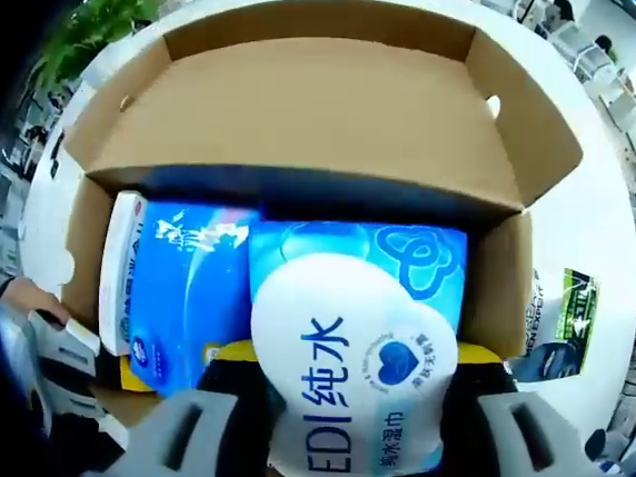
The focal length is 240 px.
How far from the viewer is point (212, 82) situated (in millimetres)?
121

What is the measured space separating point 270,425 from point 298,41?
241mm

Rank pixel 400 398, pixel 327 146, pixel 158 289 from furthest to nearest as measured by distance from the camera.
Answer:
pixel 158 289
pixel 327 146
pixel 400 398

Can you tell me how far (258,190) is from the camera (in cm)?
10.8

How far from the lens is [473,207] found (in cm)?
8.3

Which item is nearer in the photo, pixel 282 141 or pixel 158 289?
pixel 282 141

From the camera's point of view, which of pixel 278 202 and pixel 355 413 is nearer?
pixel 355 413

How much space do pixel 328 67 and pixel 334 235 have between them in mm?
108

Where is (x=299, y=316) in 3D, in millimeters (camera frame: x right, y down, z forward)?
(-7, 27, 77)

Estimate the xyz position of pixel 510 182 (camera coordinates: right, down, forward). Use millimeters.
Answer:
(88, -26, 79)

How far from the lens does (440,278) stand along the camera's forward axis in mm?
85

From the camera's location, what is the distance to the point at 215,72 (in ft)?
0.417

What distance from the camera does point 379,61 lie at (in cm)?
12.0

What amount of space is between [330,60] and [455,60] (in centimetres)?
10.8

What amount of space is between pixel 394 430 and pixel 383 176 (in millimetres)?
100

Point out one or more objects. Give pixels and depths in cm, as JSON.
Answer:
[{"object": "lid", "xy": [308, 110], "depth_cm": 9.9}, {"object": "white wipes pack", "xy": [353, 383], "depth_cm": 7.1}, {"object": "blue tissue pack", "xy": [180, 288], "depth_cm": 11.2}, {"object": "light blue pack", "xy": [414, 260], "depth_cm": 8.7}]

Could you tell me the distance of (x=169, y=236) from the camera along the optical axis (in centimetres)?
12.1

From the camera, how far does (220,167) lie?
0.092 m
